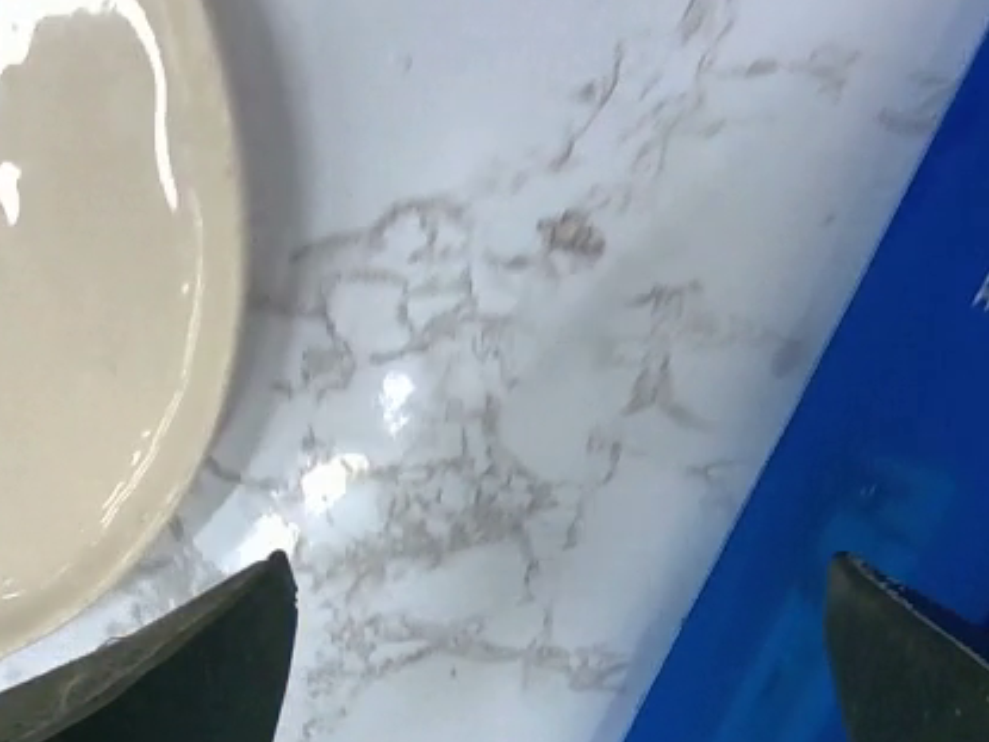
how far to the plate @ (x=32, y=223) from the fingertips
1: 1 cm
2: 12 cm
3: 6 cm
4: 3 cm
Answer: 2
